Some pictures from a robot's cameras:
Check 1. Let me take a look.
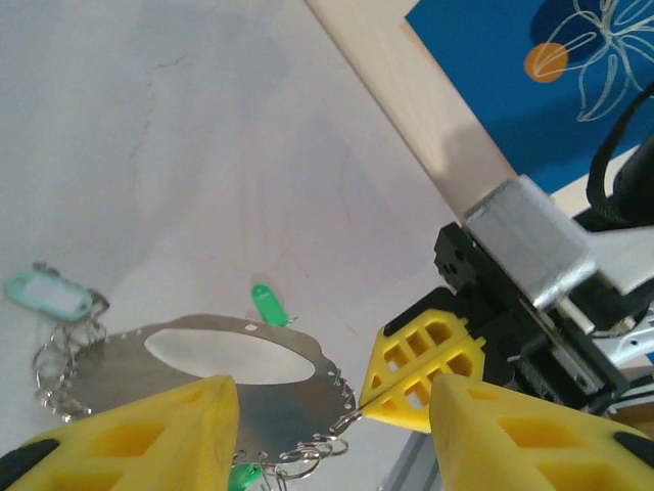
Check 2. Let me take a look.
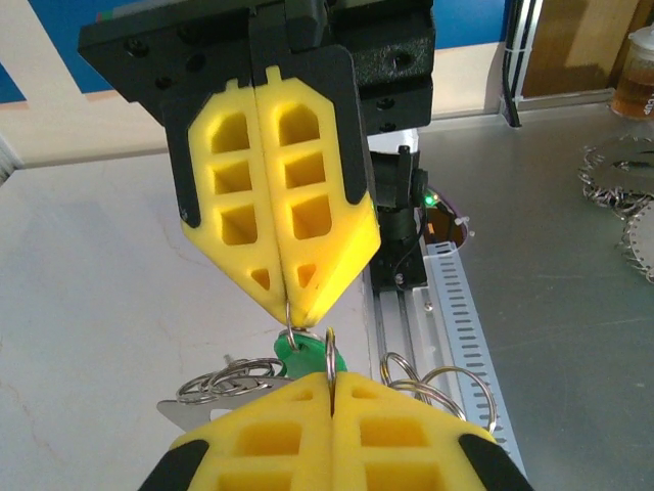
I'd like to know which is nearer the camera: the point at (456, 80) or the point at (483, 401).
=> The point at (483, 401).
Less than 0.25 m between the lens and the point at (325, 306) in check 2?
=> Yes.
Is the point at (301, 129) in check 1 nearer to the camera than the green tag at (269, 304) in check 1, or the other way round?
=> The green tag at (269, 304) in check 1.
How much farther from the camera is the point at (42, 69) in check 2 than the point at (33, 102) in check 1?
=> 0.401 m.
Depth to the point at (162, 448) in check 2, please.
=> 0.407 m.
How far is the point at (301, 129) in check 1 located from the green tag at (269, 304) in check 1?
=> 0.287 m.
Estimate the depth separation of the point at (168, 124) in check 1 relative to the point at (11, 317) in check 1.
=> 0.161 m.
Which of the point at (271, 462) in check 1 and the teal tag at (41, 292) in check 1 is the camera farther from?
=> The teal tag at (41, 292) in check 1.
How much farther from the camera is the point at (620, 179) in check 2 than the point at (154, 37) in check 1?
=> 0.098 m.
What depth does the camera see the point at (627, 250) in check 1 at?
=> 0.121 m.
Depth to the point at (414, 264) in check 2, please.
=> 0.518 m.
